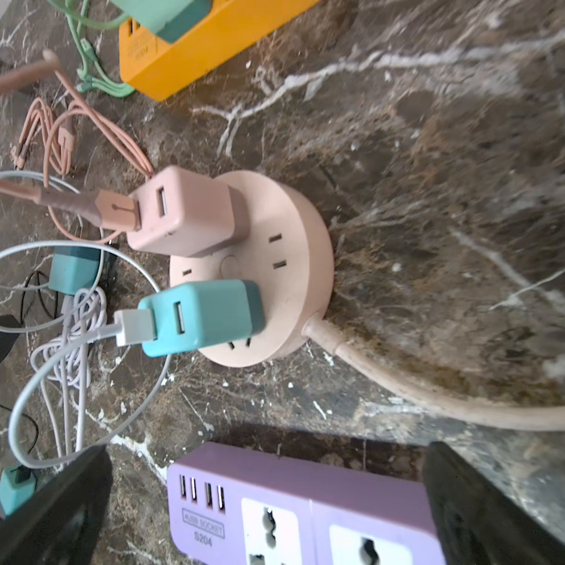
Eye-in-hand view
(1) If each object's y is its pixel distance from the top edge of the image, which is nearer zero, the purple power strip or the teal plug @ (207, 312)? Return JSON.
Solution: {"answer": "the teal plug"}
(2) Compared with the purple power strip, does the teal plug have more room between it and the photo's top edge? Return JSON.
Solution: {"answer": "no"}
